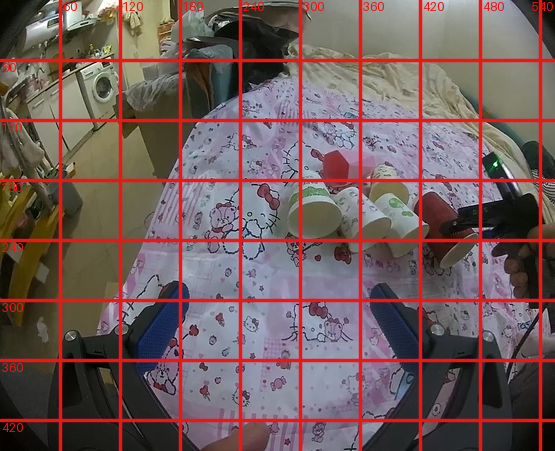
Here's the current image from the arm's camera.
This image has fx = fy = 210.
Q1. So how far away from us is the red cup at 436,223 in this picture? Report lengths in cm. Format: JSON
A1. {"result_cm": 28.1}

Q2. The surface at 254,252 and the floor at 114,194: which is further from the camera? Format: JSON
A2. {"result": "floor at 114,194"}

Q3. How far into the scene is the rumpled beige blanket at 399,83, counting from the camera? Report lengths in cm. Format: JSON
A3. {"result_cm": 95.6}

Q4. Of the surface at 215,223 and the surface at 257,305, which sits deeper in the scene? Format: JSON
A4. {"result": "surface at 215,223"}

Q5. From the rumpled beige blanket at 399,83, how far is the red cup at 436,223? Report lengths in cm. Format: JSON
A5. {"result_cm": 120.1}

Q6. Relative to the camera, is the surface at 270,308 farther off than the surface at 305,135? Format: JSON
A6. {"result": false}

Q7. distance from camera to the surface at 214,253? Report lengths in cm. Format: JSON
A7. {"result_cm": 25.5}

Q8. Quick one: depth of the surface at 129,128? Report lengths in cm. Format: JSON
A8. {"result_cm": 72.0}

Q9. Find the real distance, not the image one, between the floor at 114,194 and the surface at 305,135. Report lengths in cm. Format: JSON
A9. {"result_cm": 118.3}

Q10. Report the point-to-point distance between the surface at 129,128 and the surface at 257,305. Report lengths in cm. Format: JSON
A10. {"result_cm": 96.3}

